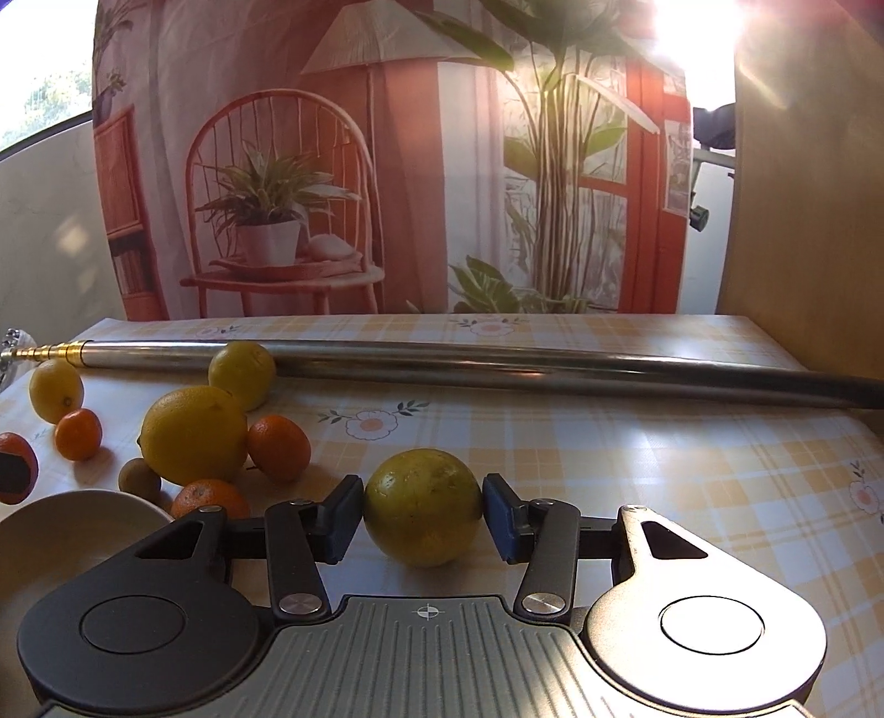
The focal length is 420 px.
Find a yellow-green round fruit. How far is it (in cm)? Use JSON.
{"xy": [423, 506], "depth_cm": 12.4}
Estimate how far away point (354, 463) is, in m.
0.219
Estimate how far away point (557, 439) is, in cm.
22.4
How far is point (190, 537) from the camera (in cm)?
7.6
